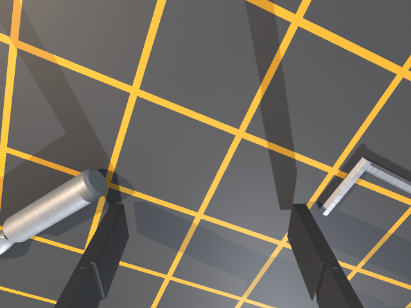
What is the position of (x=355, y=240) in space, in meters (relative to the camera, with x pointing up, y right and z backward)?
(-0.043, 0.075, -0.130)

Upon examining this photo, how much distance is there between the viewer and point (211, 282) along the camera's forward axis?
0.469 ft

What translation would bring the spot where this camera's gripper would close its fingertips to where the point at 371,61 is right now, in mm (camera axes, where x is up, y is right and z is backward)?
(64, 60, 22)

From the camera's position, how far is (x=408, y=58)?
0.095m

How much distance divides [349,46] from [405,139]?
47 millimetres

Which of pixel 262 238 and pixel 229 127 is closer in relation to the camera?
pixel 229 127

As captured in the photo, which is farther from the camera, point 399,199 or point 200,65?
point 399,199

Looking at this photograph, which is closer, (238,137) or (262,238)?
(238,137)

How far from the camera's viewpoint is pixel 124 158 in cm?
11.2

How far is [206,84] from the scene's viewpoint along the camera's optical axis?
0.099 metres

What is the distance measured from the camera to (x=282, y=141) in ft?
0.355

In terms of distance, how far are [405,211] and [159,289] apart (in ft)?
0.431

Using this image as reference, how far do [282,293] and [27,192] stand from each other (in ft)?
0.463

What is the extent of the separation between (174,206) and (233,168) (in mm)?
33

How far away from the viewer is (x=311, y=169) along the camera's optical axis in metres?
0.114

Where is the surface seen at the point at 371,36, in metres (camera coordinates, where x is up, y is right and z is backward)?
(0.041, 0.059, -0.092)

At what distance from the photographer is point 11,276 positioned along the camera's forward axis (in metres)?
0.142

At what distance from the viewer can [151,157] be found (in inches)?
4.40

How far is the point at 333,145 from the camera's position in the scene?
0.109 m

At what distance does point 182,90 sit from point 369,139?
7.9cm

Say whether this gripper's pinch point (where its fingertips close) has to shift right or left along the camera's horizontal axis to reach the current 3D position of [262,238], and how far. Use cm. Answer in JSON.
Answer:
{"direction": "right", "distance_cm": 2.7}

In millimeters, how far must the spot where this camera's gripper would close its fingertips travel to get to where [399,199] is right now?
89

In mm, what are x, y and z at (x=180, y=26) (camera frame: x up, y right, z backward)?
(45, -9, -91)
